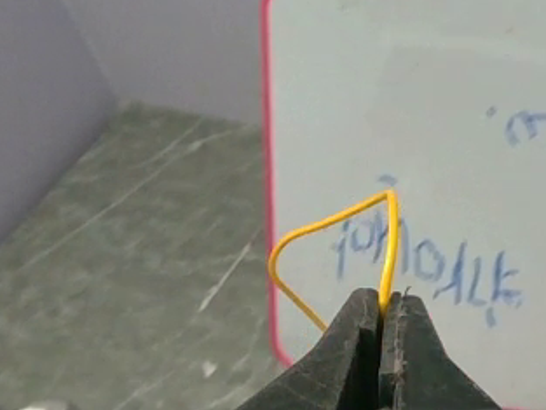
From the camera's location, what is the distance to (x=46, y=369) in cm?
72.7

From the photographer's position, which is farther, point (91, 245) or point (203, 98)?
point (203, 98)

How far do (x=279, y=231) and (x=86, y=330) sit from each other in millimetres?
255

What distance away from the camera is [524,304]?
482 mm

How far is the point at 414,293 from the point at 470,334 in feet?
0.16

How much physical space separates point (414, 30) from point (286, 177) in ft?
0.48

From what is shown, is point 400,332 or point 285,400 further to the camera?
point 400,332

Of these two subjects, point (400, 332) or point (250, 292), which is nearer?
point (400, 332)

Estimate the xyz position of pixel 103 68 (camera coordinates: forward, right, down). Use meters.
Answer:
(0.960, -0.196, -0.162)

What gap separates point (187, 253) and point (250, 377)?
0.546 ft

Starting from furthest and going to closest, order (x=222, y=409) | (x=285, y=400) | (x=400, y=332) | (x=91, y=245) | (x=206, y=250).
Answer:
(x=91, y=245)
(x=206, y=250)
(x=222, y=409)
(x=400, y=332)
(x=285, y=400)

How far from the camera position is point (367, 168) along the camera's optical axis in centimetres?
53.0

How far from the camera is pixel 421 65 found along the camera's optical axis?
493 millimetres

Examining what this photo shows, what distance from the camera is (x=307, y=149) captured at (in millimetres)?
555

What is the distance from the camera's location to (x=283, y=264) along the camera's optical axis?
0.59 metres

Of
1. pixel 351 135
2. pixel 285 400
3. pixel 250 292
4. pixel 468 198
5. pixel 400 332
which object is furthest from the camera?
pixel 250 292

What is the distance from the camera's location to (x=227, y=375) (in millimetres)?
648

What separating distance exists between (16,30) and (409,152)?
1.731 ft

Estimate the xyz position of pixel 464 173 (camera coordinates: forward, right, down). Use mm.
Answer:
(489, 127, -21)

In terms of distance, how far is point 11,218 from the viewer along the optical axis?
906 mm

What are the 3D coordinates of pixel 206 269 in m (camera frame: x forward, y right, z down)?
(0.739, -0.059, 0.061)

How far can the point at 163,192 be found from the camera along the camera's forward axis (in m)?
0.83

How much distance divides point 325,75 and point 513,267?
0.613ft
